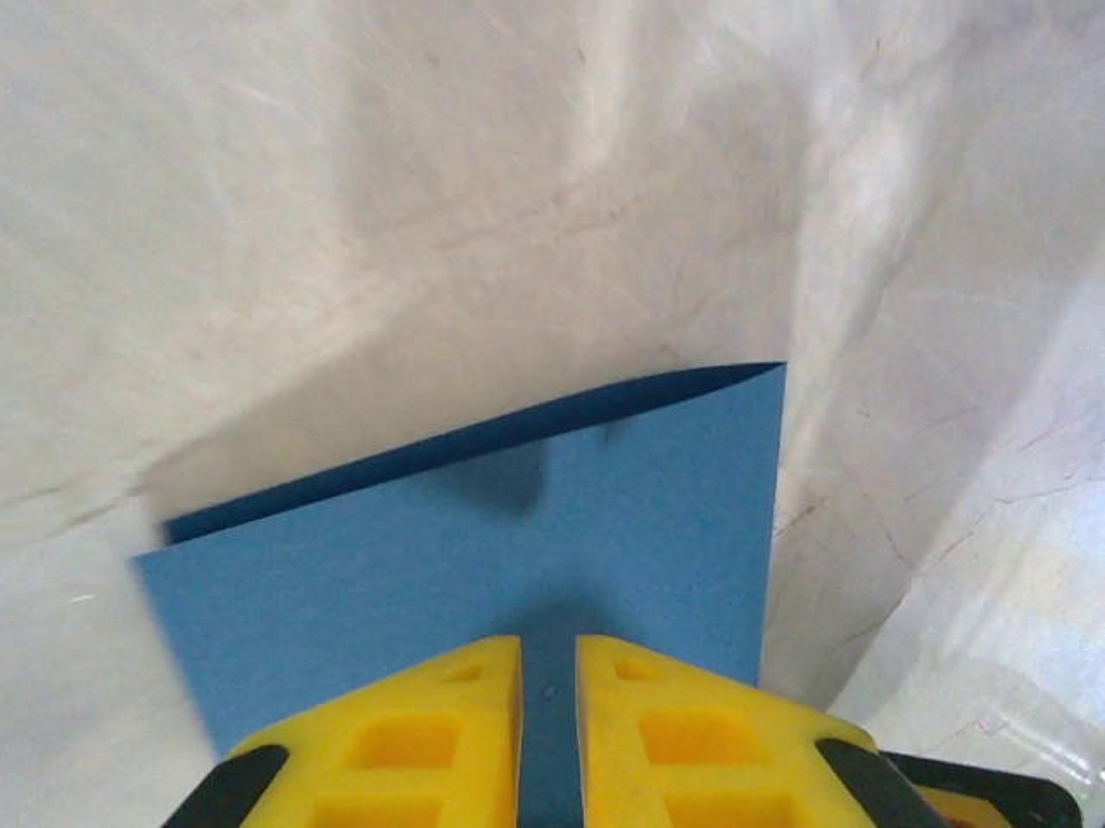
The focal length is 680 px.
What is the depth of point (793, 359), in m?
0.128
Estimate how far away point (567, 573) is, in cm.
9.4
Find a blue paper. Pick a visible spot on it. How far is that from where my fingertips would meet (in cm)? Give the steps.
Where the fingertips would meet: at (548, 672), depth: about 9.3 cm
Blue paper: at (615, 518), depth: about 9.6 cm
Forward = object depth - fingertip depth = 9.6 - 9.3 = 0.3 cm
Right of the fingertips: about 0.9 cm
Down from the fingertips: about -2.1 cm
Distance = sqrt(forward^2 + right^2 + down^2) = sqrt(0.3^2 + 0.9^2 + (-2.1)^2) = 2.3 cm
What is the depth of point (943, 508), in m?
0.174
